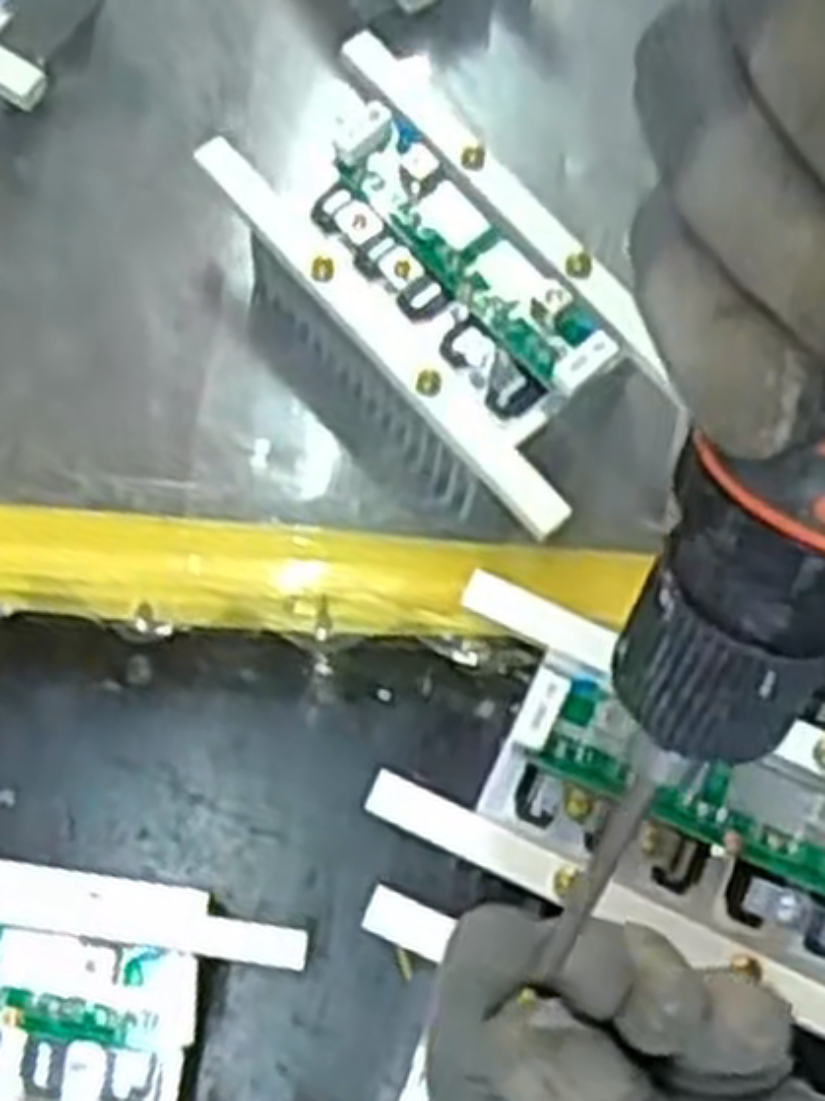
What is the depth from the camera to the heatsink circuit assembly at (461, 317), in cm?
53.4
